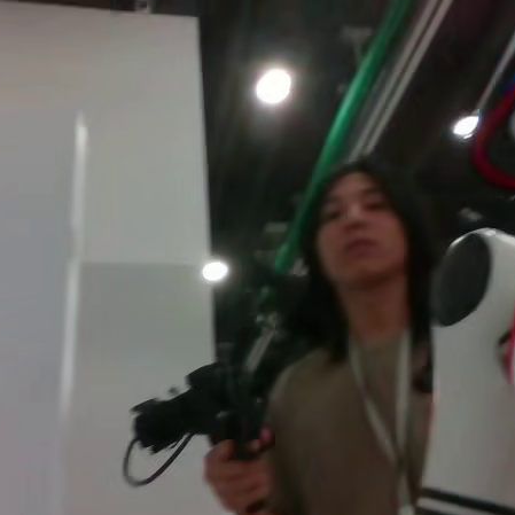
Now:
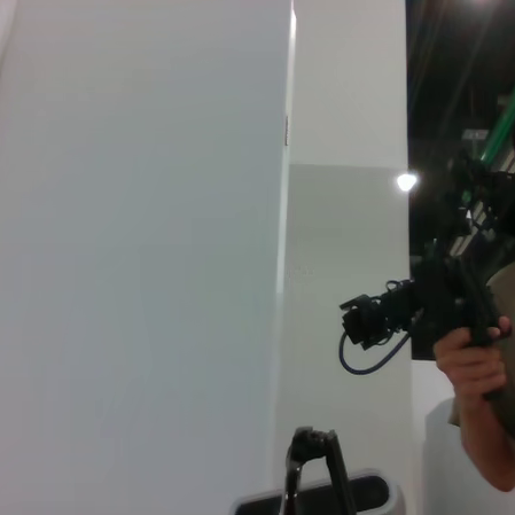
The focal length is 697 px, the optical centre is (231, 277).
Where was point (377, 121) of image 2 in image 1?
[180, 218]
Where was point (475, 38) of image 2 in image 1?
[271, 141]
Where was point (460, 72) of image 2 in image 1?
[259, 171]
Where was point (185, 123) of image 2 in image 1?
out of view
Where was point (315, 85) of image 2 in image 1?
[120, 182]
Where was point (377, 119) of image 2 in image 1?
[180, 217]
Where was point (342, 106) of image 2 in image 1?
[146, 203]
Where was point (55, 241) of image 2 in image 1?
out of view
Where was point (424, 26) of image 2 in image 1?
[226, 128]
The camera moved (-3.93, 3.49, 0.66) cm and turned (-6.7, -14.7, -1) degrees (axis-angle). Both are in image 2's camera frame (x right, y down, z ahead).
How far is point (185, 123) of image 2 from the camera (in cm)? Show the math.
In image 1: out of view, so can't triangulate
Depth by eye: about 89.0 cm
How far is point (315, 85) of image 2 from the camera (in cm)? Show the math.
In image 1: (120, 182)
Lens distortion: small
Corrected for the turn = (120, 182) rotated by (6.7, 14.7, 1) degrees = (302, 97)
Shift in x = 302 - 315 = -13 px
Pixels from centre = 302 - 231 = 71 px
Depth = (focal length * move right - pixels from centre * move ahead) / shift = (697 * (-3.93) - 71 * 0.66) / (-13) = (-2739.21 - 46.86) / (-13) = -2786.07 / (-13) = 214.3 cm
